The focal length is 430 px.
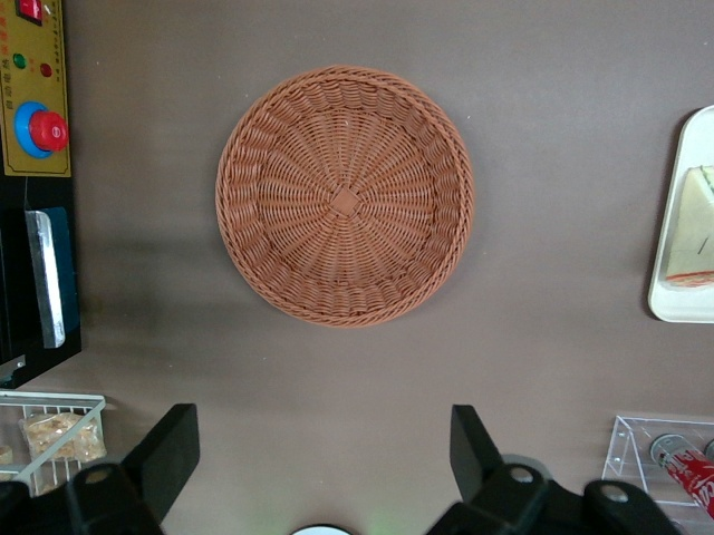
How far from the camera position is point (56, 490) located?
0.11 meters

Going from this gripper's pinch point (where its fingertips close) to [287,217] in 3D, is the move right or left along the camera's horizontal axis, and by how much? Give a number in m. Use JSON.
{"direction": "left", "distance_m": 0.078}

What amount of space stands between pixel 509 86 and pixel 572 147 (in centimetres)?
10.7

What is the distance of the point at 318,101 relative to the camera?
490 mm

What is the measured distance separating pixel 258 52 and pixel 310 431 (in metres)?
0.51

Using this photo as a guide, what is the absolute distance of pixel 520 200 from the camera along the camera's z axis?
53.5 centimetres

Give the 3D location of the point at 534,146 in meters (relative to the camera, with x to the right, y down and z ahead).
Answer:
(0.211, -0.153, 0.519)

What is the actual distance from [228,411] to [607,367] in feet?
1.75

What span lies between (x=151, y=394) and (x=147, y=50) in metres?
0.45

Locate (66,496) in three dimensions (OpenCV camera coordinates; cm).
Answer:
(-6.7, 5.1, 9.8)

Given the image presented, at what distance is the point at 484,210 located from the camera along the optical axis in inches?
21.23

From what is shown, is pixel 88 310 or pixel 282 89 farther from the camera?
pixel 88 310

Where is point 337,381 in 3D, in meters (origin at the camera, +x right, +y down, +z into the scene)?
(-0.032, 0.151, 0.605)

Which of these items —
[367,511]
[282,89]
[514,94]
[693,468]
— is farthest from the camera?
[367,511]

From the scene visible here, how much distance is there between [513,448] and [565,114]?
1.498 ft

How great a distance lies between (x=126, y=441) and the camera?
0.64 m

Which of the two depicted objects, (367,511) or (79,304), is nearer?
(79,304)

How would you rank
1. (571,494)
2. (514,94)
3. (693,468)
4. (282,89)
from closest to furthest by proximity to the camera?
(571,494)
(282,89)
(514,94)
(693,468)

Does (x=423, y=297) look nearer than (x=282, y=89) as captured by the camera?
No

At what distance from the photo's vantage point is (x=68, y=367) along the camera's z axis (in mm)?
612

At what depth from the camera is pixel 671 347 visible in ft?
1.89

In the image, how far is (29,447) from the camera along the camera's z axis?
0.64 metres

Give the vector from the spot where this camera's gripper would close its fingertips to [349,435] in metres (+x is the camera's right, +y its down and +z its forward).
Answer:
(-0.003, 0.182, 0.462)

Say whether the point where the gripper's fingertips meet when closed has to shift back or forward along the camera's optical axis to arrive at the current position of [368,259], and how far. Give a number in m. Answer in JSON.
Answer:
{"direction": "forward", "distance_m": 0.382}

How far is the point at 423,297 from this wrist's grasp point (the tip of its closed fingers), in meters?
0.36

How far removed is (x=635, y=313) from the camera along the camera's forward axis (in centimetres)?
56.7

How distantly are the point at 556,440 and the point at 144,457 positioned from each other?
2.082 feet
